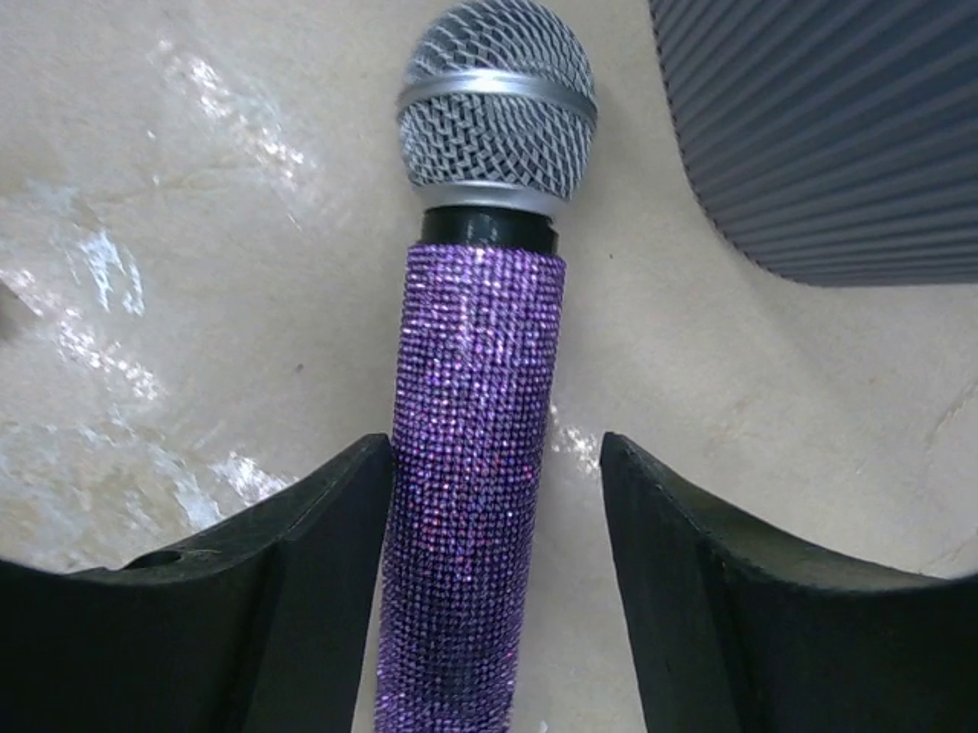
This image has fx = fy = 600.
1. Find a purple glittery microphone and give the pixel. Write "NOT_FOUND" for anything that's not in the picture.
[471, 460]
